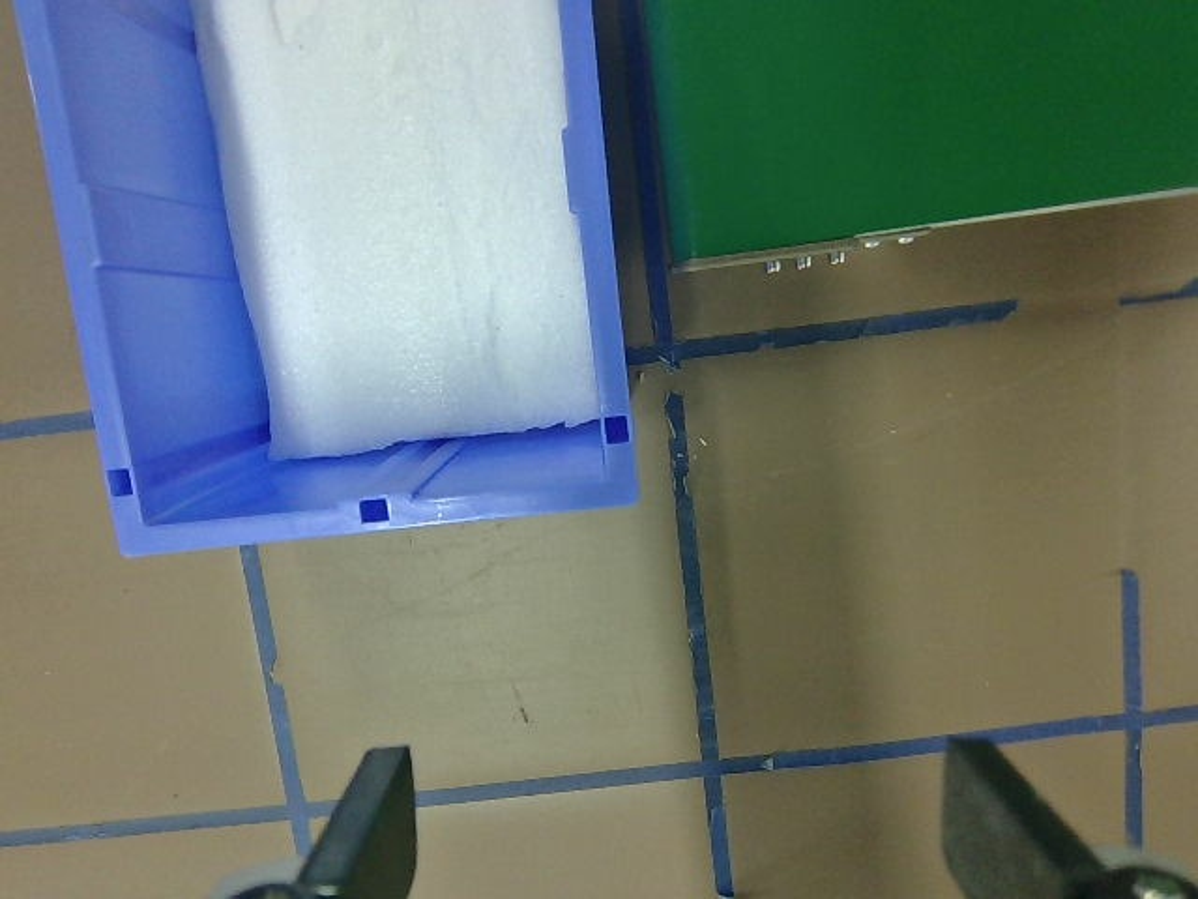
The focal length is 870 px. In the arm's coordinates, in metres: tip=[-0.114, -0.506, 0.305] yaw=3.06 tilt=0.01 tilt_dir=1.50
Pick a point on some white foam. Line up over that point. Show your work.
White foam: pixel (388, 130)
Spot straight below the gripper: (631, 489)
Error right in the picture ~ -0.107 m
Error up in the picture ~ 0.177 m
Picture right, in the arm's axes = (cos(yaw), sin(yaw)) = (cos(3.06), sin(3.06)) = (-0.997, 0.082)
Picture up, in the arm's axes = (-sin(yaw), cos(yaw)) = (-0.082, -0.997)
Move = error right * picture right + error up * picture up = -0.107 * (-0.997, 0.082) + 0.177 * (-0.082, -0.997) = (0.092, -0.185) m
Goal = tip + move = (-0.114, -0.506) + (0.092, -0.185) = (-0.022, -0.691) m
Distance to move = sqrt(0.092**2 + (-0.185)**2) = 0.207 m
Already lined up (within 0.02 m)? 0.207 >= 0.02, so no
